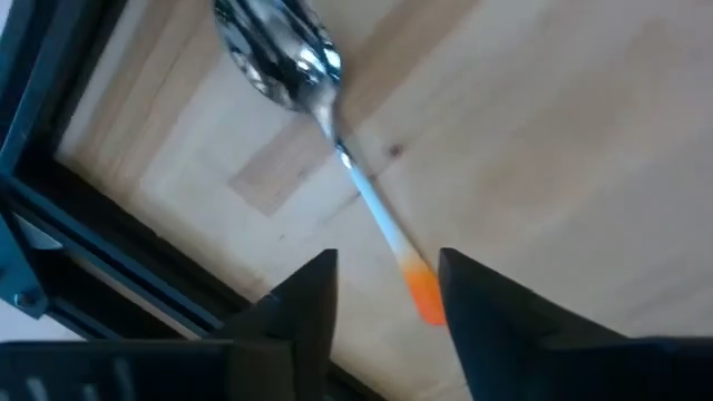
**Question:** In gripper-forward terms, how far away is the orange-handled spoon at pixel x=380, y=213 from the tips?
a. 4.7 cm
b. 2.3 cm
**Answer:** a.

